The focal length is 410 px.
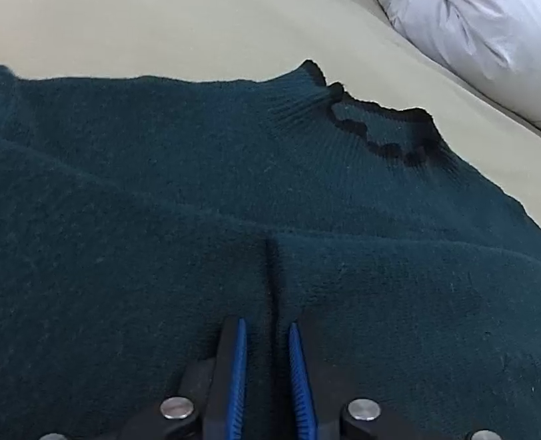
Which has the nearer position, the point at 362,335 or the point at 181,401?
the point at 181,401

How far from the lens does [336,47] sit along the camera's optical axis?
0.932 ft

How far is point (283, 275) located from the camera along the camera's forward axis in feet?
0.43

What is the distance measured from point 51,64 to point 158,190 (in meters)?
0.07

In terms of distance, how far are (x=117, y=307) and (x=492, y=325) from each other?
0.516 ft

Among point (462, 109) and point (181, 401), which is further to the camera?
point (462, 109)

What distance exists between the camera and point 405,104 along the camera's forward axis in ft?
0.90

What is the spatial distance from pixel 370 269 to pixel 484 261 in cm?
7.3

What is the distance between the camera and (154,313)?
0.337ft

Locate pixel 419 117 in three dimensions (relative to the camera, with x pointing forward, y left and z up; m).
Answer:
(0.236, -0.093, 0.064)

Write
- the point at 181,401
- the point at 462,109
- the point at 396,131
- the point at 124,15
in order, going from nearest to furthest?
the point at 181,401 → the point at 124,15 → the point at 396,131 → the point at 462,109

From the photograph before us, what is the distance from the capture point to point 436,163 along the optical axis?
0.741 ft

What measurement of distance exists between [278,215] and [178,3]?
0.15 m

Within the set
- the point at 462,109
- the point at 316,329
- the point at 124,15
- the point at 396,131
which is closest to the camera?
the point at 316,329

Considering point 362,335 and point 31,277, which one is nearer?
point 31,277

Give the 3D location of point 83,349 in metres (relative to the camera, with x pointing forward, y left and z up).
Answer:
(0.087, 0.045, -0.031)

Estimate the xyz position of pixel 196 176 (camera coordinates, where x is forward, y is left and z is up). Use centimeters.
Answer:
(13.7, 2.5, 1.5)

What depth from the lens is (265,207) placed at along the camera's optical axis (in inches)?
5.66

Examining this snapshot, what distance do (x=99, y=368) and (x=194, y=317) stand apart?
0.101ft

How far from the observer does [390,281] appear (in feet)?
0.49

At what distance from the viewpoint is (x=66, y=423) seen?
7.7 cm

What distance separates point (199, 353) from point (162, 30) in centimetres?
15.8

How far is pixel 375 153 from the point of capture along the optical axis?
200 mm
